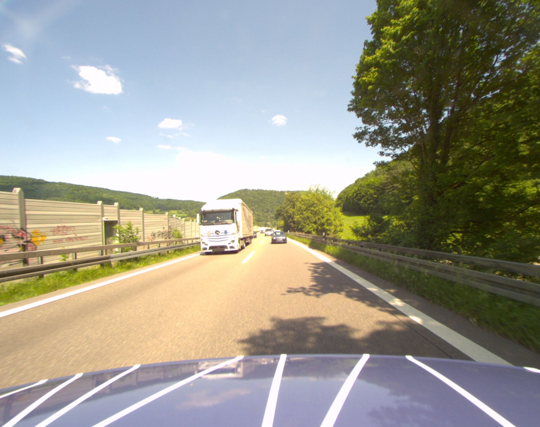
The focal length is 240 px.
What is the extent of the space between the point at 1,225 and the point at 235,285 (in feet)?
26.7

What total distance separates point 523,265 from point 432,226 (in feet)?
19.2

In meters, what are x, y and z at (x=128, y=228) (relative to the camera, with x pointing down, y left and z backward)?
(0.97, 8.65, -15.67)

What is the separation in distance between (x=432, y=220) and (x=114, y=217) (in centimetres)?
1761

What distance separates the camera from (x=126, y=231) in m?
13.3

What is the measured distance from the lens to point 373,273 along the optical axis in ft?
25.3

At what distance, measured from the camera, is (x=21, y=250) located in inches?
363

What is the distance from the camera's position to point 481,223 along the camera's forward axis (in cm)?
1480

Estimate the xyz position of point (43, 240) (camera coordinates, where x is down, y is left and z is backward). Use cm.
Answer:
(108, 883, -1011)

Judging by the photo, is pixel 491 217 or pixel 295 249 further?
pixel 295 249

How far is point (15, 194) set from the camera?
9.23 m

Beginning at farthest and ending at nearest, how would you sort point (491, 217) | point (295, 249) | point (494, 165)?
point (295, 249) → point (491, 217) → point (494, 165)

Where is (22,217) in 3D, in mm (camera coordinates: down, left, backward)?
(180, 8841, -9382)

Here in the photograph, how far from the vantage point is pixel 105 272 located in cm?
999

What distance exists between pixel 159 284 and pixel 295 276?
4.63 metres

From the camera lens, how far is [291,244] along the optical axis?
2346cm

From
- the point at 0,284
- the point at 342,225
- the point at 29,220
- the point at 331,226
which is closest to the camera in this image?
the point at 0,284

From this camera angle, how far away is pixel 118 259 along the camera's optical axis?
11.3 metres

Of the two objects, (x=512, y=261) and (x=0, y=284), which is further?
(x=512, y=261)

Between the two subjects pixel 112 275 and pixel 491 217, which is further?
pixel 491 217

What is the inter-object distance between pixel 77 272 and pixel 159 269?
3120 mm

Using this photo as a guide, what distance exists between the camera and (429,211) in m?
13.5

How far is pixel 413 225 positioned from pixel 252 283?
1076 cm
